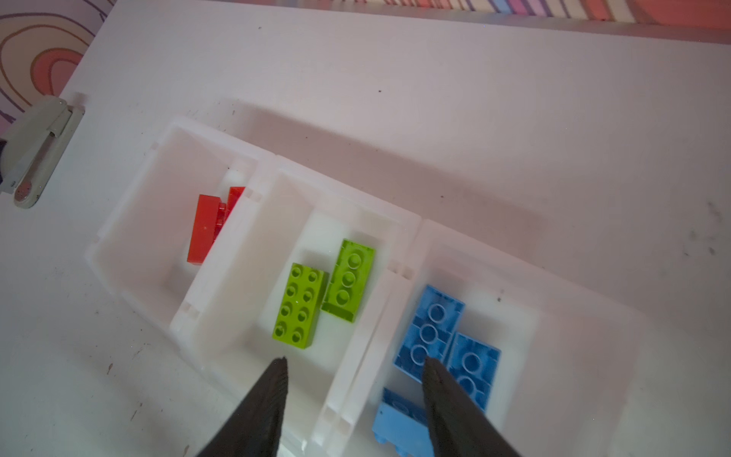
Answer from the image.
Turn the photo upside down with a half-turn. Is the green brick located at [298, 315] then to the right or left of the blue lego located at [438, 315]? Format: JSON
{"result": "right"}
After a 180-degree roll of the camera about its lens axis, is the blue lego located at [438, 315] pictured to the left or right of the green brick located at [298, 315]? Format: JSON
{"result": "left"}
